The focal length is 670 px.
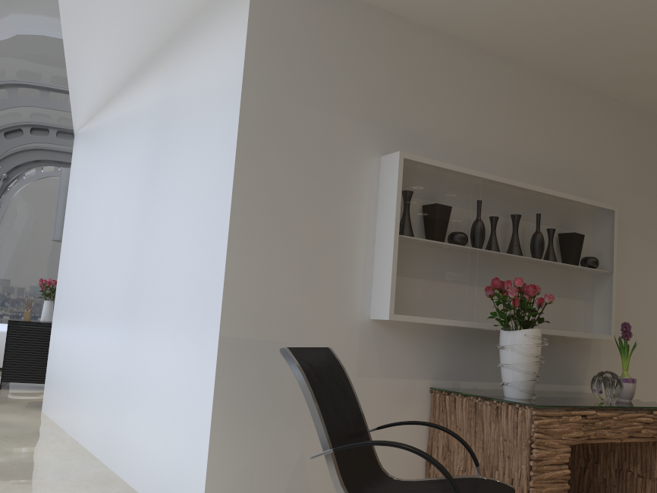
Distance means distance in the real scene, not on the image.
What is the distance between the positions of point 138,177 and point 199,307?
1667mm

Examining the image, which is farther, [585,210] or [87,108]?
[87,108]

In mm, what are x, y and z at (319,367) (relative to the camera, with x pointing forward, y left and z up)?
(2889, 41, -521)

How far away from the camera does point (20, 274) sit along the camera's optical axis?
10934 millimetres

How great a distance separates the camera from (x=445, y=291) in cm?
381

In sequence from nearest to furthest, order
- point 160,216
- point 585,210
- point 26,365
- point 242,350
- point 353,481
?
1. point 353,481
2. point 242,350
3. point 160,216
4. point 585,210
5. point 26,365

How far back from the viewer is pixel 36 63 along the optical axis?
240 inches

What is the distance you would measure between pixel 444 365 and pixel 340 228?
1072 mm

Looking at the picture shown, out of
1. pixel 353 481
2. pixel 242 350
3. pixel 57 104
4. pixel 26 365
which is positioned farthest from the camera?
pixel 26 365

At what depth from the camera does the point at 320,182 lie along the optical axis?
3604 millimetres

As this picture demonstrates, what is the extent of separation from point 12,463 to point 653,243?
487 centimetres

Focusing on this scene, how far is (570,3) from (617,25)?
0.41 meters

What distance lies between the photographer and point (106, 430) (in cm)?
466

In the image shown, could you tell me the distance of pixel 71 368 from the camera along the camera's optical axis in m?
5.81

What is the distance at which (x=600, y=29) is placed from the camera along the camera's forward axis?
399 cm

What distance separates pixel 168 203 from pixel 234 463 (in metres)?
1.69

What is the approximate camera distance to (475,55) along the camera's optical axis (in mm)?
4289

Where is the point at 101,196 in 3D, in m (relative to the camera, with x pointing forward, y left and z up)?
(5.68, 1.93, 0.43)

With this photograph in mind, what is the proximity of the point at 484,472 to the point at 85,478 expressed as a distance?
243 cm

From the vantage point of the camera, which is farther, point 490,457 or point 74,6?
point 74,6

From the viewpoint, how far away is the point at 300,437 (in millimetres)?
3439

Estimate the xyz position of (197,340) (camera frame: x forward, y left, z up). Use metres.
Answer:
(3.46, 0.68, -0.48)

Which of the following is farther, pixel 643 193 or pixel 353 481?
pixel 643 193
